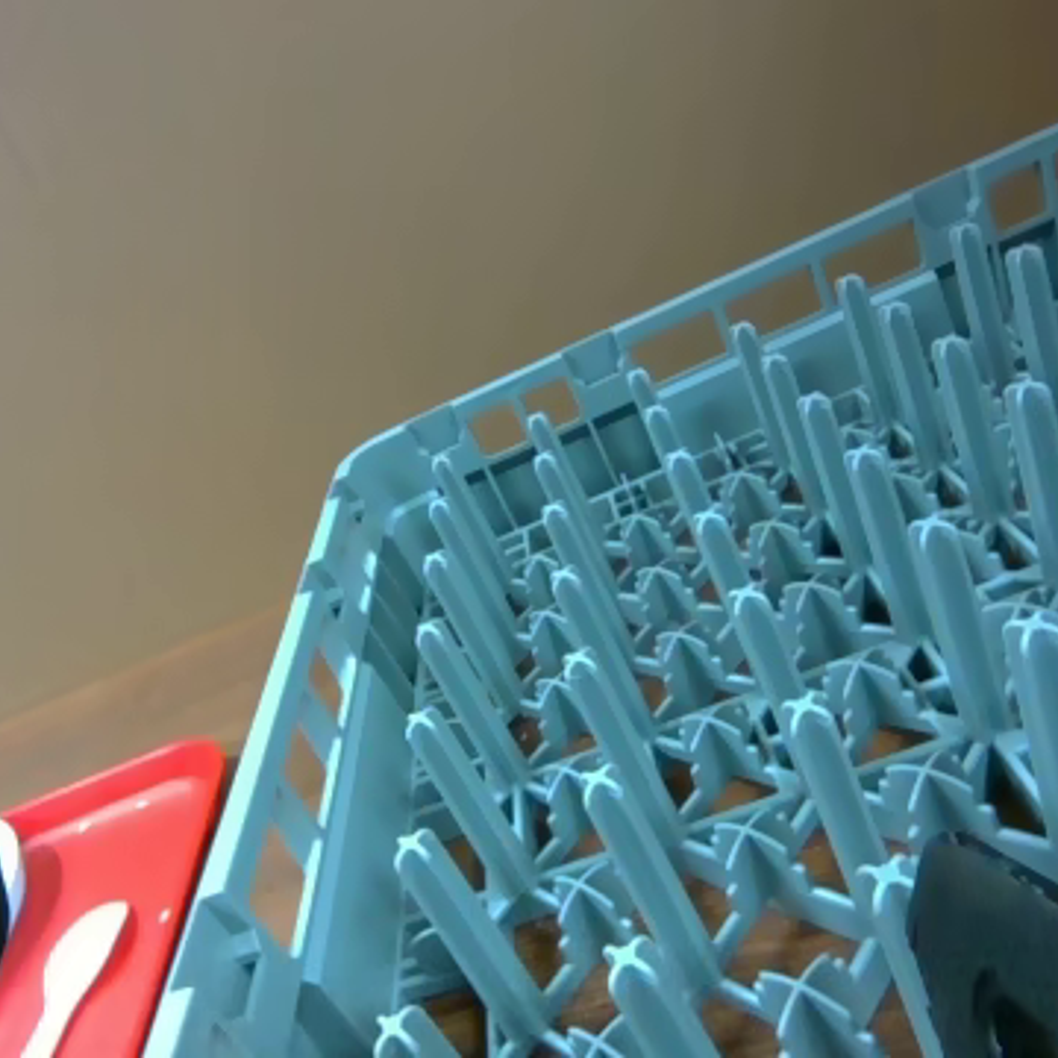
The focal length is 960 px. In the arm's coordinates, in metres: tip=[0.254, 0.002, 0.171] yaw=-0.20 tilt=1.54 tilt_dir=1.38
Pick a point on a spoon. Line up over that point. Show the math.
Spoon: pixel (72, 956)
Where the gripper would land: below the picture
Gap right in the picture ≈ -0.277 m
Gap up in the picture ≈ 0.222 m
Picture right, in the arm's axes = (cos(yaw), sin(yaw)) = (cos(-0.20), sin(-0.20)) = (0.980, -0.199)
Picture up, in the arm's axes = (-sin(yaw), cos(yaw)) = (0.199, 0.980)
Move = gap right × picture right + gap up × picture up = -0.277 × (0.980, -0.199) + 0.222 × (0.199, 0.980) = (-0.227, 0.273) m
Goal = tip + move = (0.254, 0.002) + (-0.227, 0.273) = (0.027, 0.275) m
Length of the move = √((-0.227)² + 0.273²) = 0.355 m
Lined up before the move (within 0.02 m)? 0.355 ≥ 0.02, so no
